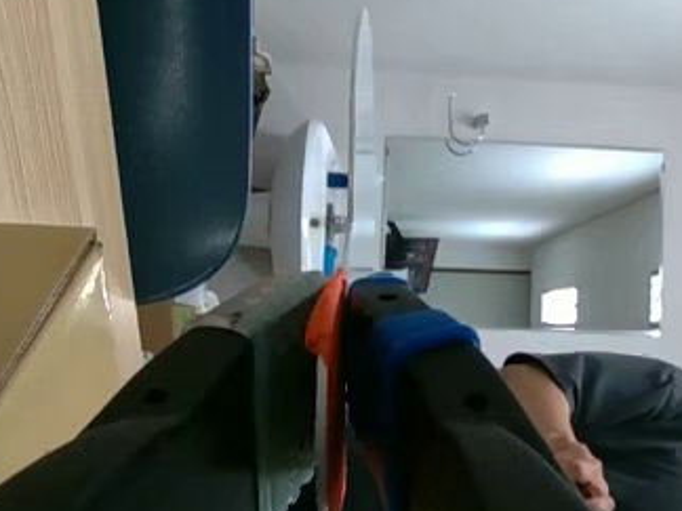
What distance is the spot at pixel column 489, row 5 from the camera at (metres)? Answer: 2.19 meters
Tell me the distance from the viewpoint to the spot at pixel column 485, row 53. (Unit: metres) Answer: 2.51 meters
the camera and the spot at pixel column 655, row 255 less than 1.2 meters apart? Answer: nope
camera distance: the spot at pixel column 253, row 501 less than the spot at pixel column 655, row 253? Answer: yep
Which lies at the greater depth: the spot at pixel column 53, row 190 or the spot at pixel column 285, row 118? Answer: the spot at pixel column 285, row 118
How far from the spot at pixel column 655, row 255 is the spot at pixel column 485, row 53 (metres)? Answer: 0.85 meters
